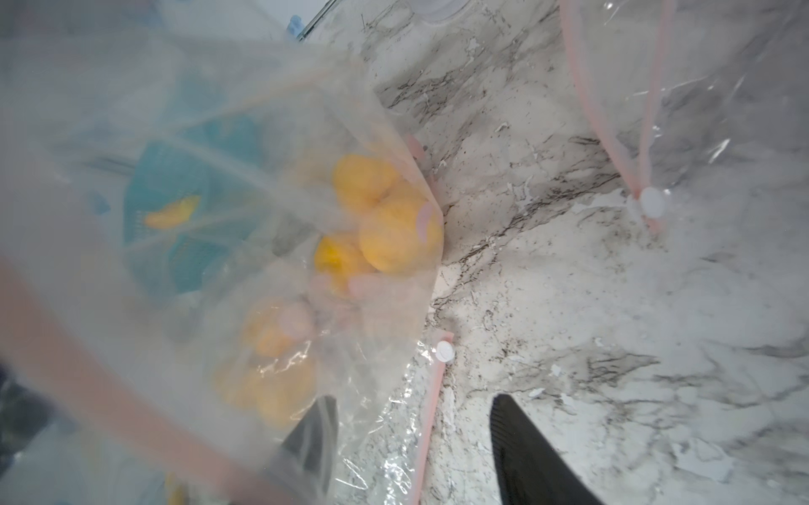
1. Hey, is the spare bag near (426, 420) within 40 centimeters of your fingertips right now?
Yes
